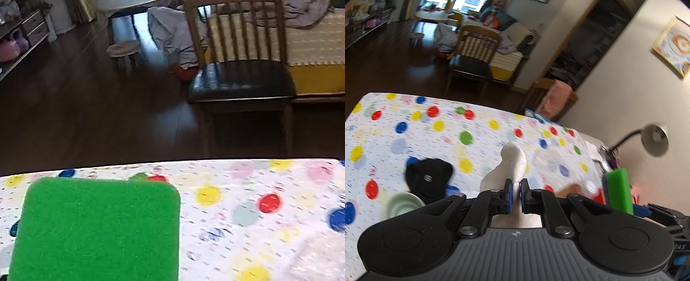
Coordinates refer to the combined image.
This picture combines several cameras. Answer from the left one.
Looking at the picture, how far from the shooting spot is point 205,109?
1.532 meters

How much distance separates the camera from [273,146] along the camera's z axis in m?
1.810

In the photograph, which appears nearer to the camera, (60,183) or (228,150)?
(60,183)

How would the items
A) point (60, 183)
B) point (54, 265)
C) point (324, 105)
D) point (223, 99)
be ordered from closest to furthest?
point (54, 265)
point (60, 183)
point (223, 99)
point (324, 105)

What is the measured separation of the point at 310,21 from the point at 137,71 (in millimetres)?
1617

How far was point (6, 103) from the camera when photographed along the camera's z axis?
10.275ft

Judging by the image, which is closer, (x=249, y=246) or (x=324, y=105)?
(x=249, y=246)

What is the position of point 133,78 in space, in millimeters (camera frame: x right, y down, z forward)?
(-276, -458, 2929)

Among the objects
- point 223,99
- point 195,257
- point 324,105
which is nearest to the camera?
point 195,257

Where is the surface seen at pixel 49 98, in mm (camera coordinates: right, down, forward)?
(-931, -342, 2990)

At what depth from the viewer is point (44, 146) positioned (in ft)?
7.720

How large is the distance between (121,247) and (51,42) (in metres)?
4.537

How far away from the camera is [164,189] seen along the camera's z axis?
158mm

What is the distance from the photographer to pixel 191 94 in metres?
1.582

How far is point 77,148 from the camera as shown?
223.5 centimetres

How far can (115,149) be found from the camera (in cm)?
214.8

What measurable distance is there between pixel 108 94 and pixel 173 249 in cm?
270.3

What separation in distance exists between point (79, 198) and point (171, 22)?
95.08 inches

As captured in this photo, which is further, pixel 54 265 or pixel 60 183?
pixel 60 183

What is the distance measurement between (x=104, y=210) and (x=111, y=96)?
8.694 ft

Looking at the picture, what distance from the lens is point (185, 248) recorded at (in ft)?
1.652

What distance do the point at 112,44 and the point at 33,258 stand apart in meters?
3.258

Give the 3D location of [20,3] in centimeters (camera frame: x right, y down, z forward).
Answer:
(-157.0, -156.5, 401.4)
